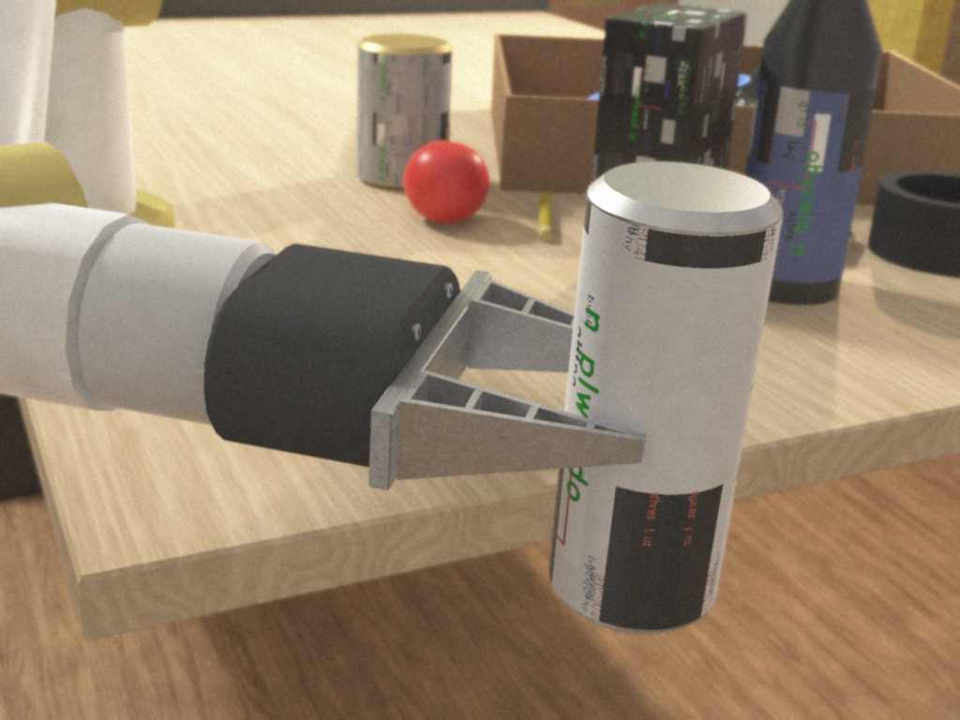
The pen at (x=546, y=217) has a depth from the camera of 884 millimetres.
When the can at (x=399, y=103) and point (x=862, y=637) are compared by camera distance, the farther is point (x=862, y=637).
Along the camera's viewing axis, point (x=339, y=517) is 512 millimetres out.
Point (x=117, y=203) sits 750 millimetres from the camera.
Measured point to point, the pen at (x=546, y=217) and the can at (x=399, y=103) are 149 millimetres apart.
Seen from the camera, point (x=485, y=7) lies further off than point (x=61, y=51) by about 1162 millimetres.
